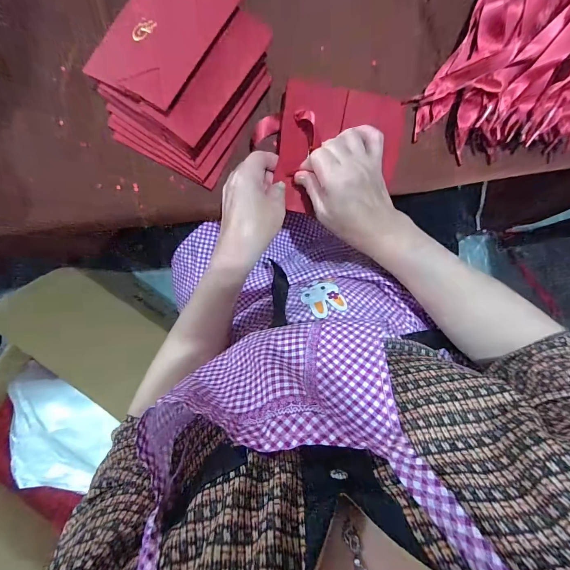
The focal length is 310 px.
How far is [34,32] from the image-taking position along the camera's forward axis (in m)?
0.364

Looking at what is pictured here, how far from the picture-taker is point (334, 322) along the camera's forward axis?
0.897 feet

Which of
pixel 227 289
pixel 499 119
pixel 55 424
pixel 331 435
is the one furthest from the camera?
pixel 55 424

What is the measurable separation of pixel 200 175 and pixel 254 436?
282 millimetres

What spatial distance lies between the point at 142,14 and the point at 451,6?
349 mm

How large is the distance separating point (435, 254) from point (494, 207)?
524 mm

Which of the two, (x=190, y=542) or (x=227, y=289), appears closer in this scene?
(x=190, y=542)

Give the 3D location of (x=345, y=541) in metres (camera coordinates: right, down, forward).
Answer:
(0.029, 0.127, 0.159)

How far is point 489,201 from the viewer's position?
72.7cm

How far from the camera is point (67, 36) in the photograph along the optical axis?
1.213 feet

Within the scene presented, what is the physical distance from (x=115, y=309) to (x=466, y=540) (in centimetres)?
64.0

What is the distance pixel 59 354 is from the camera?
512 millimetres

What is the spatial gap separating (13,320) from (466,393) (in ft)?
1.872

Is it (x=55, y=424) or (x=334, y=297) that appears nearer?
(x=334, y=297)

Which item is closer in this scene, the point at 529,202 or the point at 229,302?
the point at 229,302

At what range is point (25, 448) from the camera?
69.9 cm

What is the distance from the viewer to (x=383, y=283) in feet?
1.232

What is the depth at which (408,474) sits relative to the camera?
16.8 cm

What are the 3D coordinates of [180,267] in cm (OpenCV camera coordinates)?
(-14.4, -2.4, 42.2)

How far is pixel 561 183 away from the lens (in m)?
0.595

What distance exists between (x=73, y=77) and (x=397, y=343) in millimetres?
486

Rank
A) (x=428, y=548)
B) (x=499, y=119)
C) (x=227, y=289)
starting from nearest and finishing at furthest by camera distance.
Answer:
(x=428, y=548)
(x=227, y=289)
(x=499, y=119)

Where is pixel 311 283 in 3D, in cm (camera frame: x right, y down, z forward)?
(3.0, -0.2, 37.9)
